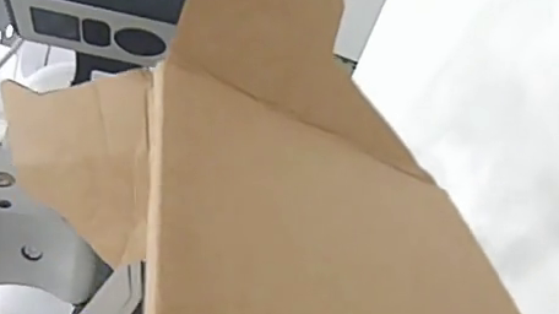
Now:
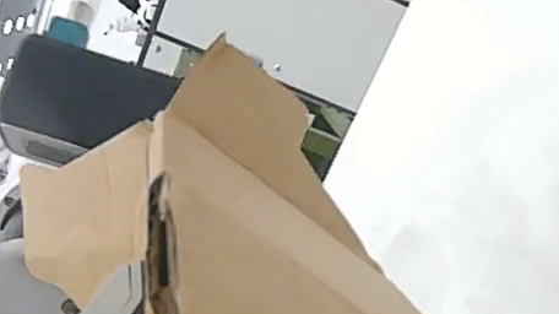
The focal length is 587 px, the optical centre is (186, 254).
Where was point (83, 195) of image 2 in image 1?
[81, 127]
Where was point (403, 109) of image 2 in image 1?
[407, 50]
